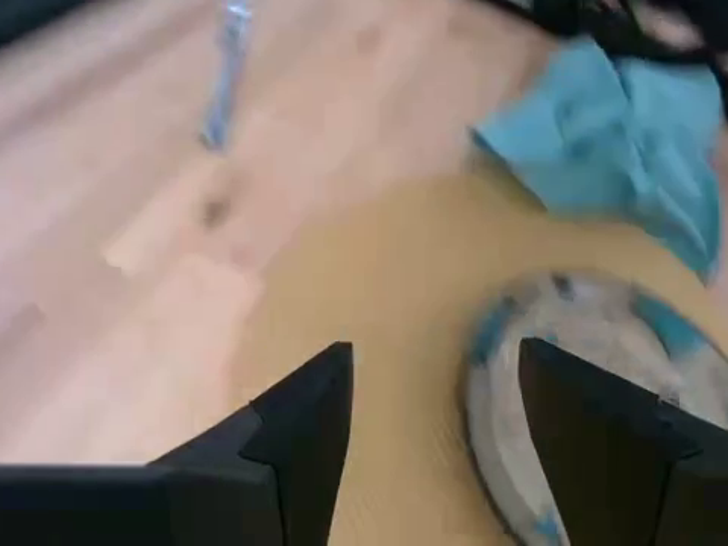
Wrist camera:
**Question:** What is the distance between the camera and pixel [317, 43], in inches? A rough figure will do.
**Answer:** 19in

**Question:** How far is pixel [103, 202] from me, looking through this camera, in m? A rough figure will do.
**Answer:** 0.35m

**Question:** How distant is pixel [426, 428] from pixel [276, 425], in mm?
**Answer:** 245mm

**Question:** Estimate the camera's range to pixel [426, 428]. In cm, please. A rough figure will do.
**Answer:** 30cm

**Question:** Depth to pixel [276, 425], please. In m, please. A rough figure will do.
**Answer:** 0.07m

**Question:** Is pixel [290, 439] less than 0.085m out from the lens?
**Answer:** yes

